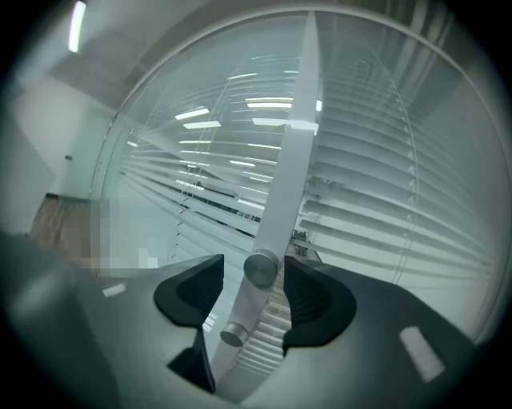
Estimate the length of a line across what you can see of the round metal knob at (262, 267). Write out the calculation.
Physical span ≈ 3.1 cm
Edge pixels: (248, 255), (275, 279)
Span in the image = √((275 - 248)² + (279 - 255)²) = 36 px
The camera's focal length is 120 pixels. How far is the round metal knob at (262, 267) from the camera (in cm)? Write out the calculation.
Depth = focal length × physical span / span in the image = 120 × 3.1 / 36 = 10.3 cm
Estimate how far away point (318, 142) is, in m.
0.120
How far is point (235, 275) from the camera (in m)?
0.144
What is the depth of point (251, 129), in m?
0.162
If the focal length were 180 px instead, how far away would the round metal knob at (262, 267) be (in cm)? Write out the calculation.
Depth = focal length × physical span / span in the image = 180 × 3.1 / 36 = 15.5 cm
